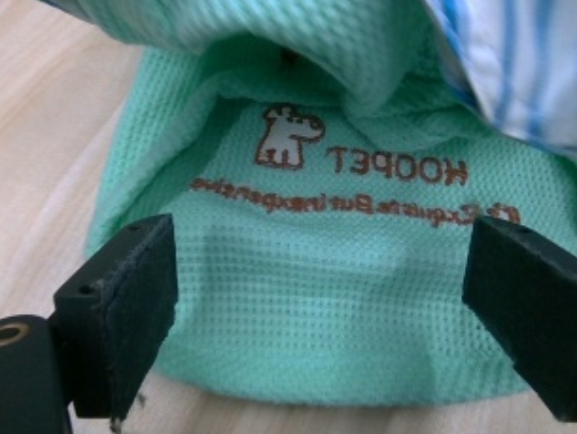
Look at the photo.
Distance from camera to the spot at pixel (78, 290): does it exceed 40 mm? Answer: yes
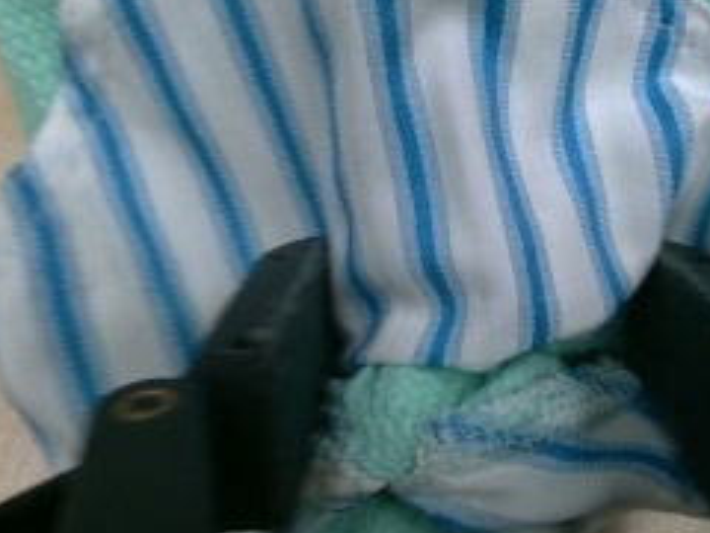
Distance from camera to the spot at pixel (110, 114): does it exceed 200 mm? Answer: no
